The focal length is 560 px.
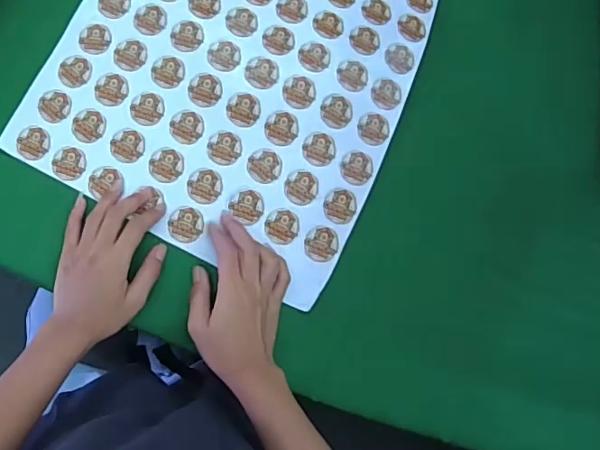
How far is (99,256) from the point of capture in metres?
0.42

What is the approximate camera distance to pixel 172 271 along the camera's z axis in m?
0.46

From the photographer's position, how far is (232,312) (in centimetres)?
43.8

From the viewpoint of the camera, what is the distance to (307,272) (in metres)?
0.49

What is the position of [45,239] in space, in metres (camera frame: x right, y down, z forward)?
(-0.220, 0.016, 0.449)

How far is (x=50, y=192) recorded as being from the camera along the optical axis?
453 mm

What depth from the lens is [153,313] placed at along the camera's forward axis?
1.487 feet

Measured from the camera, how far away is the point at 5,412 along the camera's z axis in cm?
35.3

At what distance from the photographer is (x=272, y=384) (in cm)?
43.6

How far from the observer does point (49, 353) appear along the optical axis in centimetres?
38.7
